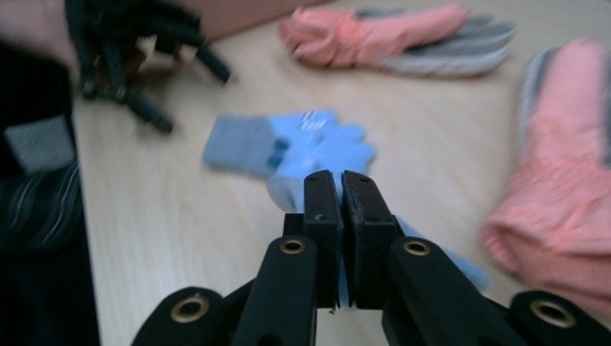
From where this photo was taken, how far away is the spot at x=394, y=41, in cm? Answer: 28.6 cm
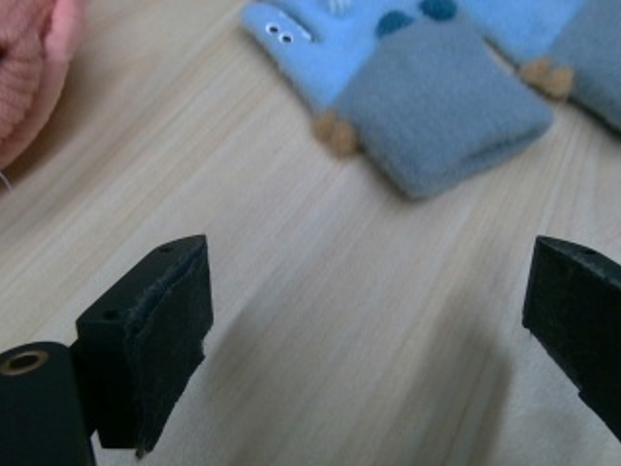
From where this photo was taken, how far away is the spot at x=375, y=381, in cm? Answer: 10.7 cm
